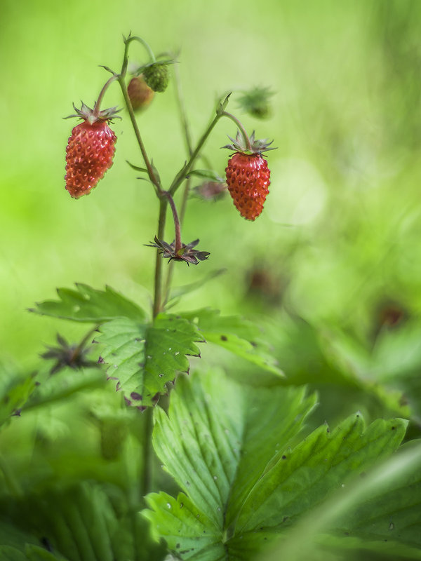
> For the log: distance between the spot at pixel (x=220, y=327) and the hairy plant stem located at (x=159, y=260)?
1.8 cm.
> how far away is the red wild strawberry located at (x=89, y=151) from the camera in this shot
13.4 cm.
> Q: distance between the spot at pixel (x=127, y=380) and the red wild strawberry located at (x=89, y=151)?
4.2 cm.
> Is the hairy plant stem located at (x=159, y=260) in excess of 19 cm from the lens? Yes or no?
No.
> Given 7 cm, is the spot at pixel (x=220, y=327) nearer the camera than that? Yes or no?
No.
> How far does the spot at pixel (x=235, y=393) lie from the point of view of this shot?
16.1 cm.
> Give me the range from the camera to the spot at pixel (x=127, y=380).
13.0 cm.
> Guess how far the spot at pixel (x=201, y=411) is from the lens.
14.8 cm.
